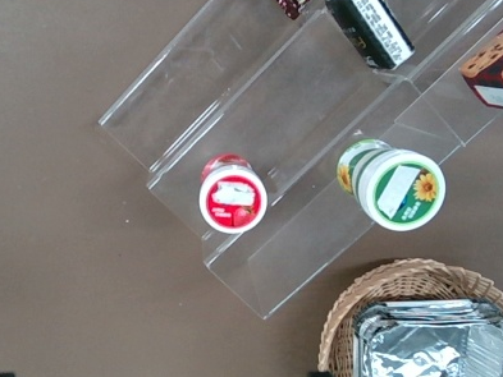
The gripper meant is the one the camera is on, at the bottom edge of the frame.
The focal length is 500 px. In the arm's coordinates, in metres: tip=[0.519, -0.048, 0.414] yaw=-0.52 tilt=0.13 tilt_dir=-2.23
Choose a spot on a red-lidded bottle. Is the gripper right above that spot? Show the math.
Red-lidded bottle: pixel (232, 193)
Going straight down, the gripper lands at: (193, 171)
Offset right in the image ≈ 0.034 m
Offset up in the image ≈ 0.000 m
Image right, in the arm's axes = (cos(yaw), sin(yaw)) = (cos(-0.52), sin(-0.52)) = (0.868, -0.497)
Image up, in the arm's axes = (-sin(yaw), cos(yaw)) = (0.497, 0.868)
Move = offset right · image right + offset up · image up = 0.034 · (0.868, -0.497) + 0.000 · (0.497, 0.868) = (0.030, -0.017) m
Target = tip + move = (0.519, -0.048) + (0.030, -0.017) = (0.549, -0.065) m
Length of the move = √(0.030² + (-0.017)²) = 0.034 m
Lined up (within 0.02 m)? 0.034 ≥ 0.02, so no
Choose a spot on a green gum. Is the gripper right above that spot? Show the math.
Green gum: pixel (392, 184)
Going straight down, the gripper lands at: (193, 171)
Offset right in the image ≈ 0.138 m
Offset up in the image ≈ 0.018 m, after correcting for the viewing angle (in raw pixels, the point is below the landing spot)
Image right, in the arm's axes = (cos(yaw), sin(yaw)) = (cos(-0.52), sin(-0.52)) = (0.868, -0.497)
Image up, in the arm's axes = (-sin(yaw), cos(yaw)) = (0.497, 0.868)
Move = offset right · image right + offset up · image up = 0.138 · (0.868, -0.497) + 0.018 · (0.497, 0.868) = (0.129, -0.053) m
Target = tip + move = (0.519, -0.048) + (0.129, -0.053) = (0.648, -0.101) m
Length of the move = √(0.129² + (-0.053)²) = 0.139 m
Lined up (within 0.02 m)? 0.139 ≥ 0.02, so no
